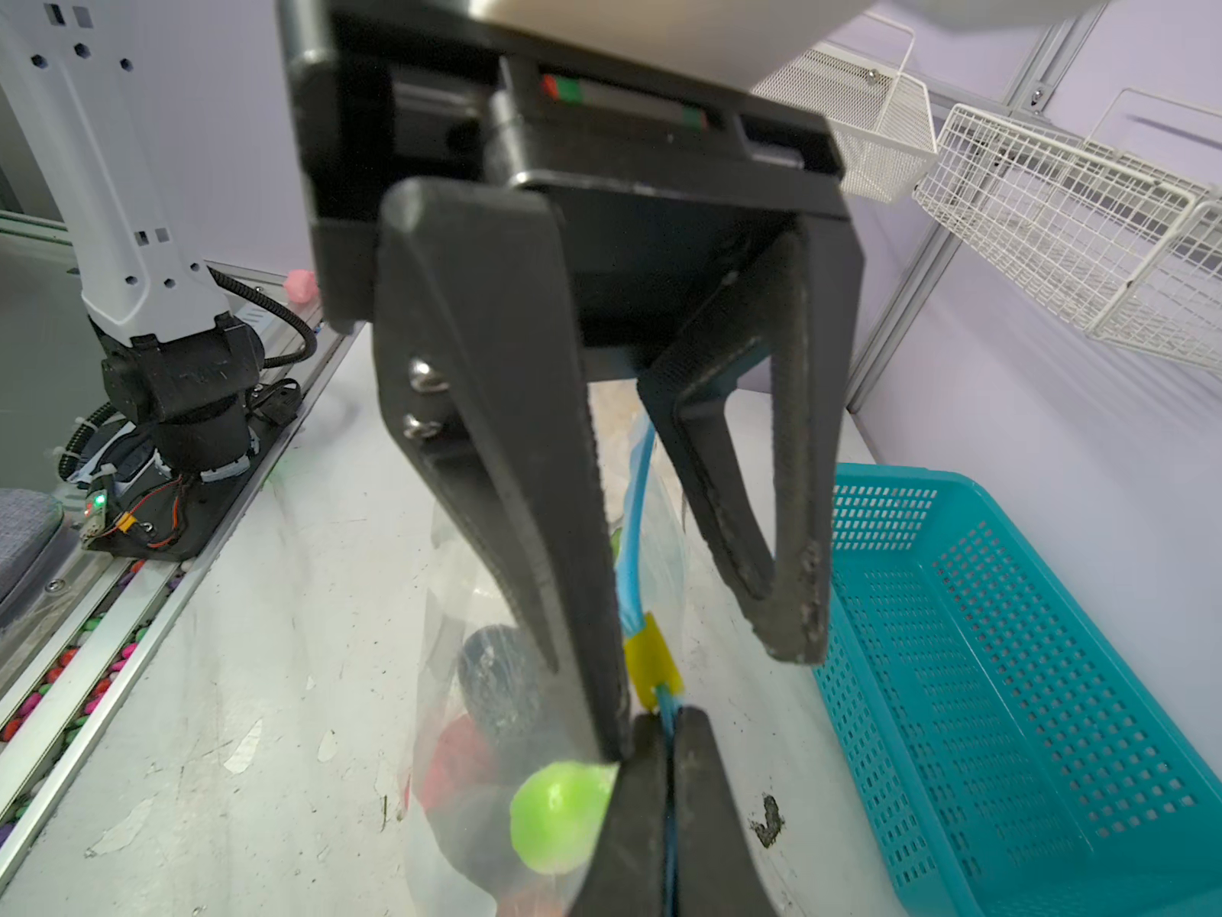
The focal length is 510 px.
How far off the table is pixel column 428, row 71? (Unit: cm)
38.9cm
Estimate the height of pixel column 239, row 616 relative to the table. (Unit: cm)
0.0cm
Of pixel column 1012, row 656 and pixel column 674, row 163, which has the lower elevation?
Pixel column 1012, row 656
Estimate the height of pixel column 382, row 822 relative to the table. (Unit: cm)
0.0cm
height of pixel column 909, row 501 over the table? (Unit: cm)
7.8cm
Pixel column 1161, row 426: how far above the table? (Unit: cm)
24.9cm
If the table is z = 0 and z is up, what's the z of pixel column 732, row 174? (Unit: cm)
38.6cm
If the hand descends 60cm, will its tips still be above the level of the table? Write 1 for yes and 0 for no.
0
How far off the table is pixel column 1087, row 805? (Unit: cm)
2.4cm
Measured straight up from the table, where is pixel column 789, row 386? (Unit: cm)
35.8cm
